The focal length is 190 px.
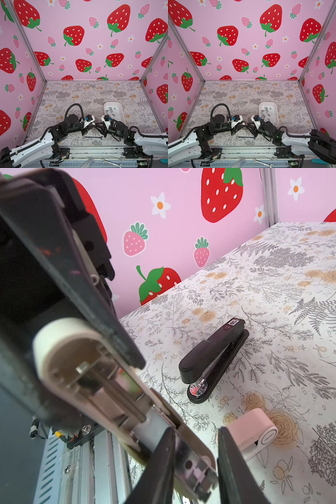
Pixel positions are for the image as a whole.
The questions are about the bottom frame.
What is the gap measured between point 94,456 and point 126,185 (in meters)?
0.603

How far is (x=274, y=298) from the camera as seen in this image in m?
0.359

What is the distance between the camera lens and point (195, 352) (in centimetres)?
26.7

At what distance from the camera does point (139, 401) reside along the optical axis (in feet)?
0.306

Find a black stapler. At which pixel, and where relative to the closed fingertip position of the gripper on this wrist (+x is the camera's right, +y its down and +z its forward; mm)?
(214, 357), offset (57, -18, 181)

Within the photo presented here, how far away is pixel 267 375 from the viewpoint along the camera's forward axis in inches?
9.95

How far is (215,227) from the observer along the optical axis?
25.71 inches

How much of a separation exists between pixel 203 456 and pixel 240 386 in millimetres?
180

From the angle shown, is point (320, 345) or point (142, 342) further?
point (142, 342)

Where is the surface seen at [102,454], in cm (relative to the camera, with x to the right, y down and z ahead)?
(-9.2, 16.1, 29.6)

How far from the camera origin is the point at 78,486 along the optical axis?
27.5 centimetres

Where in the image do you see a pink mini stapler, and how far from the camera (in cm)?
[250,433], 18.4 cm

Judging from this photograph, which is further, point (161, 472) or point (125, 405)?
point (125, 405)

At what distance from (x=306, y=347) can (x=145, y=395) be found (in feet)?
0.878

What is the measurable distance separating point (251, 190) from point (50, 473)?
0.896 m

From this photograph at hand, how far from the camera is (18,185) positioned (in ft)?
0.297

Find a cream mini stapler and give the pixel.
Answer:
(93, 371)

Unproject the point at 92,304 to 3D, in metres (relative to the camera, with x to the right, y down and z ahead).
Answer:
(-0.025, -0.010, 0.069)

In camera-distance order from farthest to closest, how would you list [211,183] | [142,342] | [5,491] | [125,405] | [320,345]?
[211,183] > [142,342] > [5,491] > [320,345] > [125,405]

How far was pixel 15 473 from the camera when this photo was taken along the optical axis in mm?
346
